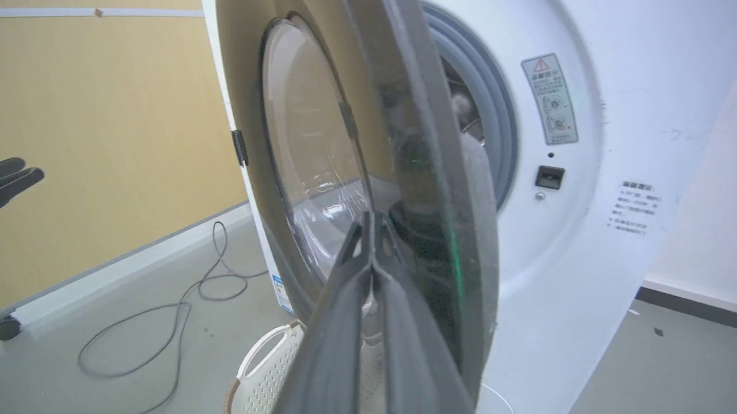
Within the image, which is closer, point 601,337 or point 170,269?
point 601,337

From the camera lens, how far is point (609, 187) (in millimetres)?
235

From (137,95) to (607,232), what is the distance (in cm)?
112.6

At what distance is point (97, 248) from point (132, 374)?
460 mm

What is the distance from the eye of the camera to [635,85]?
7.90 inches

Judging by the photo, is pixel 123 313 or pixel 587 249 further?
pixel 123 313

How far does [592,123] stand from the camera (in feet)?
0.764

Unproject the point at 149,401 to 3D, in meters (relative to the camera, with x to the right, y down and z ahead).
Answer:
(-0.444, 0.401, 0.551)

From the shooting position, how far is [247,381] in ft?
1.488

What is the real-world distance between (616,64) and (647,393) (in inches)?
26.73

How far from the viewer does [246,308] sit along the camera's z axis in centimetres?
76.9

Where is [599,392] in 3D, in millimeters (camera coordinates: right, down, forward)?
(459, 369, 527)

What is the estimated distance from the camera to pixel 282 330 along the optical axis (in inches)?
20.05

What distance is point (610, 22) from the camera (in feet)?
0.639

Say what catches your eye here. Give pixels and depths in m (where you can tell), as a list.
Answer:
- door [426, 190]
- blue-grey gasket [498, 144]: 0.284 m
- yellow wall [116, 114]: 0.789 m

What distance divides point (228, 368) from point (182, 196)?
668mm

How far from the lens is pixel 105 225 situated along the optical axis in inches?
33.17

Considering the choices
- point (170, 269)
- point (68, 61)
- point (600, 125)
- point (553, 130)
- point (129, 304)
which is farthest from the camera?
point (170, 269)
